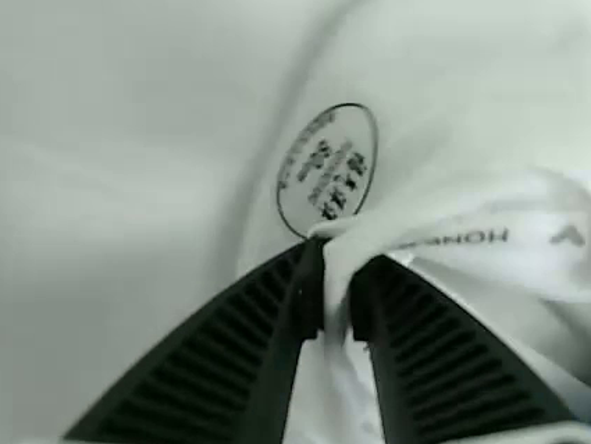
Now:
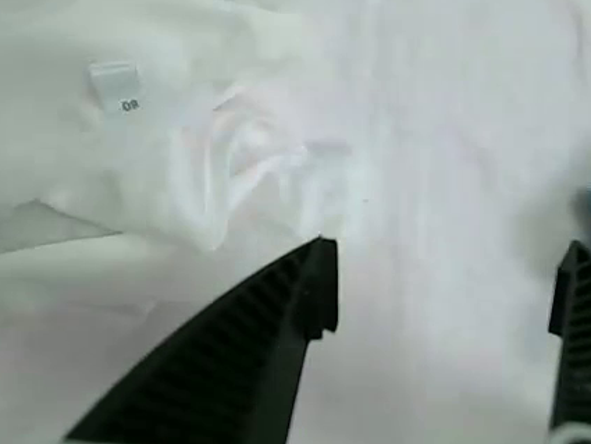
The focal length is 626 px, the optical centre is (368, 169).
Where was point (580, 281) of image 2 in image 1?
on the gripper
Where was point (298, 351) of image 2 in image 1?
on the gripper
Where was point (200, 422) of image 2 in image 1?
on the gripper
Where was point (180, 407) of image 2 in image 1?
on the gripper
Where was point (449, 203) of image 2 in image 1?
out of view
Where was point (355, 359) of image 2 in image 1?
out of view
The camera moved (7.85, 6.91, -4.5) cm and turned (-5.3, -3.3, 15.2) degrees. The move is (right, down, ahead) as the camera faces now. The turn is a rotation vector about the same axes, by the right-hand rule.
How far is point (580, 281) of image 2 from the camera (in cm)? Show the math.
In image 1: it moves with the camera, so can't triangulate
Estimated depth ≈ 11.4 cm
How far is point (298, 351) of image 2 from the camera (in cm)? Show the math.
In image 1: it moves with the camera, so can't triangulate
Estimated depth ≈ 11.3 cm
